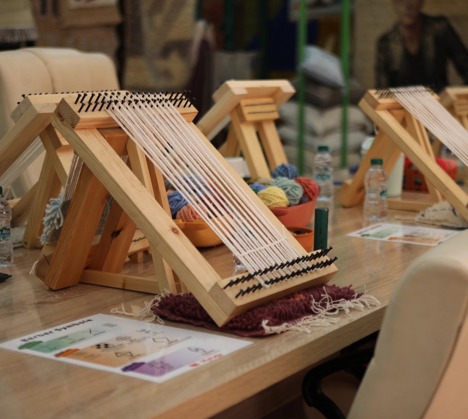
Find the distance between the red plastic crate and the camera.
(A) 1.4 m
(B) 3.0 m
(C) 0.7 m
B
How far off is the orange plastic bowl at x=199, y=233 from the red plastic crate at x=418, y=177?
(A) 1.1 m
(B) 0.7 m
A
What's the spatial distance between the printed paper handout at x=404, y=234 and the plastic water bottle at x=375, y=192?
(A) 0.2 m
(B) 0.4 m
A
